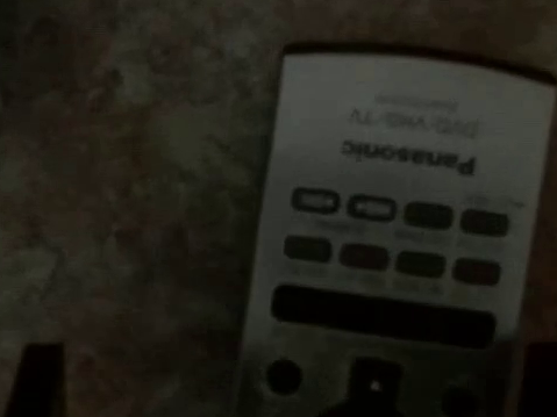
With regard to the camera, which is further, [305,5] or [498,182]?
[305,5]

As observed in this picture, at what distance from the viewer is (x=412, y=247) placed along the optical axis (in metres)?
0.154

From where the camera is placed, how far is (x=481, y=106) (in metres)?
0.155

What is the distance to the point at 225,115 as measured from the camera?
0.179 metres

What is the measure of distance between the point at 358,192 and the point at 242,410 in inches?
1.75

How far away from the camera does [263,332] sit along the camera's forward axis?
0.505 feet

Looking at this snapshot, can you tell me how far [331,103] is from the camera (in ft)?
0.506

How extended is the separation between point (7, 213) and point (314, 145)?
67mm

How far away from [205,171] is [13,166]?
0.133ft

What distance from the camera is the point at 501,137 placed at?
156 mm

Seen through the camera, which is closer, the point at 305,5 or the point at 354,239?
the point at 354,239

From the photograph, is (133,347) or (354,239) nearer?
(354,239)

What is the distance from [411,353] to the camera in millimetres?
154

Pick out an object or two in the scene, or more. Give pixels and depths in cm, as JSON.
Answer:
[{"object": "mottled brown tabletop", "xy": [108, 222], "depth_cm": 17.6}, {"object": "Panasonic remote", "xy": [384, 310], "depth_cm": 15.4}]

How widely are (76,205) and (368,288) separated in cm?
6.4

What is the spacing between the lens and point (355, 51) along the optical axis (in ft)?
0.510

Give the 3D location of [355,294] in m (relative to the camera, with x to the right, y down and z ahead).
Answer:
(0.013, 0.015, 0.154)

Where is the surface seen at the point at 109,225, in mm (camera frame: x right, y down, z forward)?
(-35, 4, 176)
